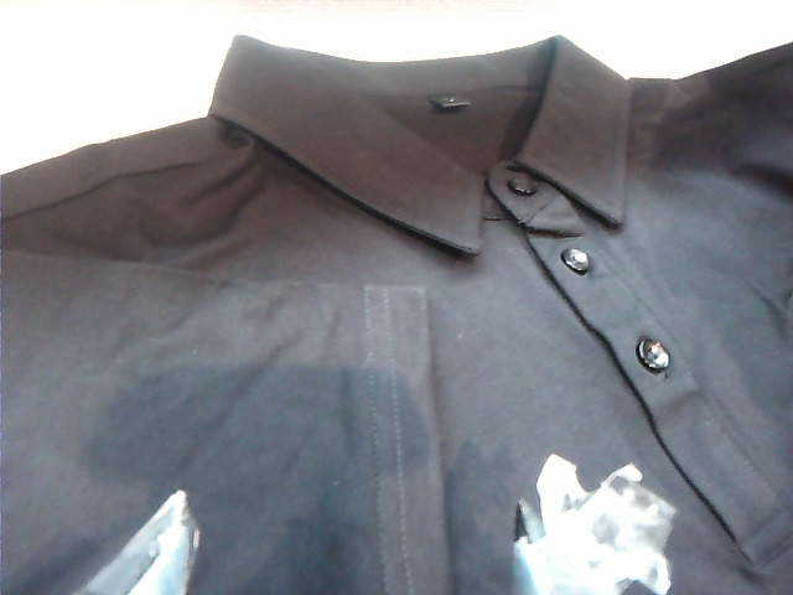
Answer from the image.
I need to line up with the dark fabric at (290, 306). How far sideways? 1.1 in left
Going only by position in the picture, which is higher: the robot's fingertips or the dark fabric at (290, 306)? The dark fabric at (290, 306)
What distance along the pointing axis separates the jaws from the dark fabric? Approx. 3.4 in
